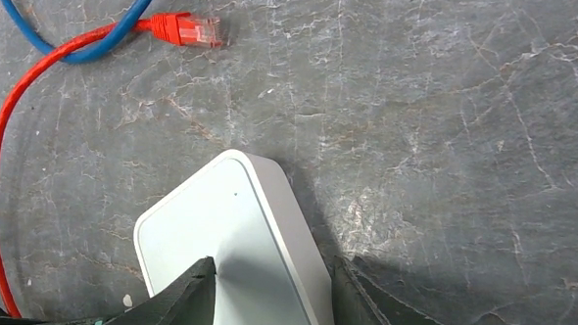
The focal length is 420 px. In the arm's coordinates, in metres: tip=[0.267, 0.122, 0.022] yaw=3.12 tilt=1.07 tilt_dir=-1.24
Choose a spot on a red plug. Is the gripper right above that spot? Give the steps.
Red plug: at (182, 29)
Going straight down, the gripper lands at: (274, 266)
Error right in the image ≈ -0.051 m
Error up in the image ≈ 0.104 m
Image right, in the arm's axes = (cos(yaw), sin(yaw)) = (cos(3.12), sin(3.12)) = (-1.000, 0.022)
Image up, in the arm's axes = (-sin(yaw), cos(yaw)) = (-0.022, -1.000)
Move = error right × image right + error up × image up = -0.051 × (-1.000, 0.022) + 0.104 × (-0.022, -1.000) = (0.049, -0.105) m
Goal = tip + move = (0.267, 0.122) + (0.049, -0.105) = (0.316, 0.017) m
Length of the move = √(0.049² + (-0.105)²) = 0.116 m
Lined up (within 0.02 m)? 0.116 ≥ 0.02, so no
